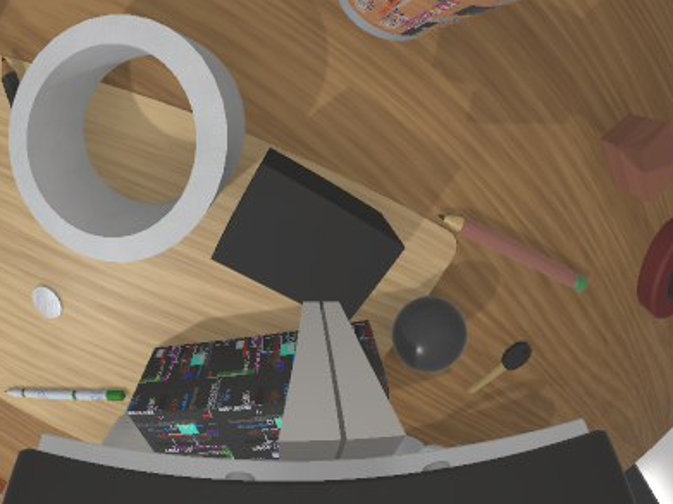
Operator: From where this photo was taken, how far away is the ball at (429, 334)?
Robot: roughly 6.8 inches
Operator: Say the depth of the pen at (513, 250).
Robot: roughly 7.5 inches
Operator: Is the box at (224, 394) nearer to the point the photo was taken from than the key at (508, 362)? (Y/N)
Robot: Y
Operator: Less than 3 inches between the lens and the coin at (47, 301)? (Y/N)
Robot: N
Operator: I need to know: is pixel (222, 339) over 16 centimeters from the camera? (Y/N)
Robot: Y
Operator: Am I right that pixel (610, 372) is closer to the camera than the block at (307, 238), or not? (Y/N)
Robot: N
